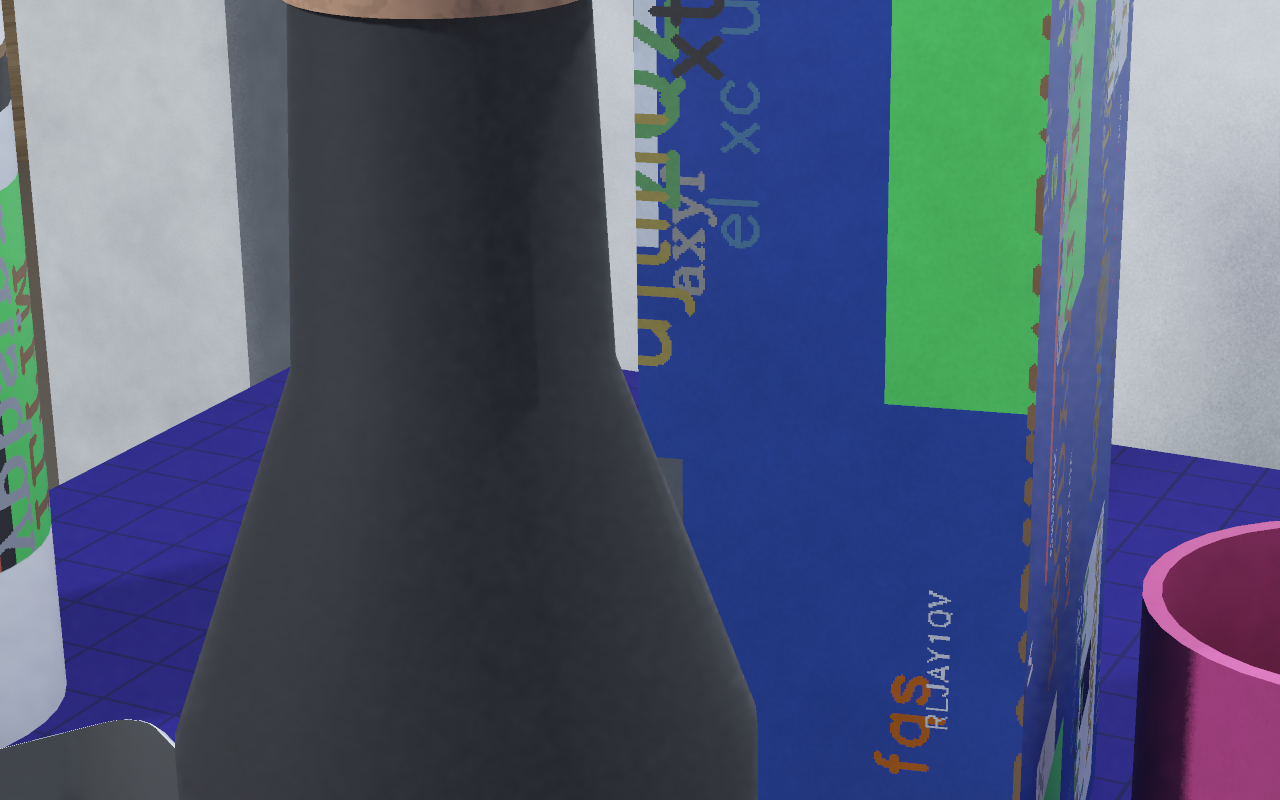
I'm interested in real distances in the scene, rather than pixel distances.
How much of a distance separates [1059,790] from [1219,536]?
5.9 centimetres

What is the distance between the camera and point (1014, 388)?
1.187ft

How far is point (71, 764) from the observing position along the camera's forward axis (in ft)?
1.775

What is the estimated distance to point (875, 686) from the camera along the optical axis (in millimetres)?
382

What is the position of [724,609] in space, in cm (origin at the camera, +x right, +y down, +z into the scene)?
(1.3, 3.1, 38.4)

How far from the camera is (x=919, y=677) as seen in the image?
38.0 centimetres

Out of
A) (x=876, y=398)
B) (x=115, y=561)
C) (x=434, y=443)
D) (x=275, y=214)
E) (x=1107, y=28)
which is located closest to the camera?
(x=434, y=443)

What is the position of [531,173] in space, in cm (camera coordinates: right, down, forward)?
(-1.0, -2.1, 23.7)

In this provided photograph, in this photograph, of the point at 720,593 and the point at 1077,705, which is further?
the point at 1077,705

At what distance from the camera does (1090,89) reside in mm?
412

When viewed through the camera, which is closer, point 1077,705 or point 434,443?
point 434,443

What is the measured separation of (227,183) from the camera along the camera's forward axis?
1.481 meters

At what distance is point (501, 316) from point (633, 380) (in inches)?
21.81

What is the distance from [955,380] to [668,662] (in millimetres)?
124

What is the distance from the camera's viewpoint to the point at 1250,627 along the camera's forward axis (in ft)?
1.424

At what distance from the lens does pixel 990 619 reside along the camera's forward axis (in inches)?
14.73

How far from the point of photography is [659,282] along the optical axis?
1.214 ft

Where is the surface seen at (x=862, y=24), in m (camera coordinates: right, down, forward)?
(0.030, -0.051, 0.350)

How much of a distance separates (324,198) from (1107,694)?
0.380 metres

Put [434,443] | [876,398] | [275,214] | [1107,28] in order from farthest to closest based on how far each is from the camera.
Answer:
1. [275,214]
2. [1107,28]
3. [876,398]
4. [434,443]

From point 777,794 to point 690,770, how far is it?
0.144 m
